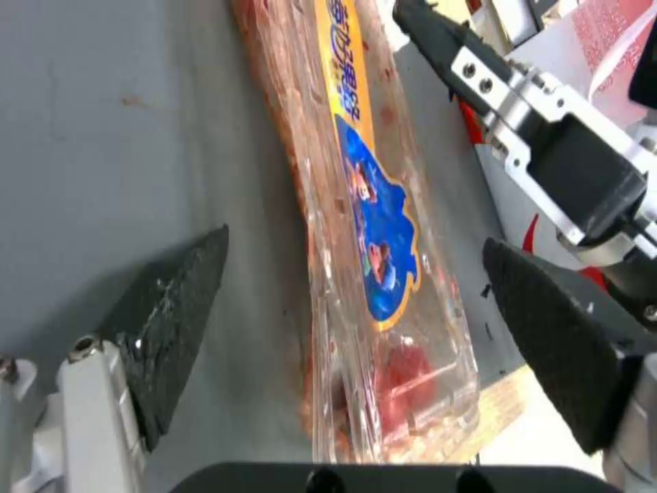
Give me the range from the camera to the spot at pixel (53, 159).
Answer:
0.096m
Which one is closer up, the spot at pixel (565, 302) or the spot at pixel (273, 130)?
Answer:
The spot at pixel (565, 302)
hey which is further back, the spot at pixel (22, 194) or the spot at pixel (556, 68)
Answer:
The spot at pixel (556, 68)
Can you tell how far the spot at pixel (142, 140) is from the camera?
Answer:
0.117m
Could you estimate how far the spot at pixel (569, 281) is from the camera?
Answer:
0.092m
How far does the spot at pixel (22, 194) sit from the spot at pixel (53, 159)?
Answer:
0.011m
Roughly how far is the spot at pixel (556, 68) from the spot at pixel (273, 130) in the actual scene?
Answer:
0.337m
